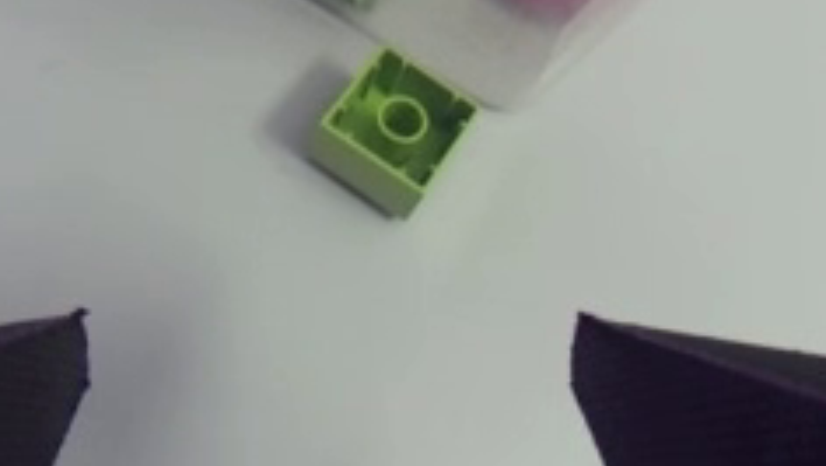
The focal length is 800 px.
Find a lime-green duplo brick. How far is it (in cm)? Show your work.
Pixel: (390, 131)
Edges: (340, 97), (442, 165)
Apparent size = √((442 − 340)² + (165 − 97)²) = 123 px
Real size ≈ 3.3 cm
Depth = focal length × real size / apparent size = 800 × 3.3 / 123 = 21.5 cm
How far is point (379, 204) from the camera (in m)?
0.214
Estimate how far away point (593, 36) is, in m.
0.191
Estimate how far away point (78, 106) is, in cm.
21.2
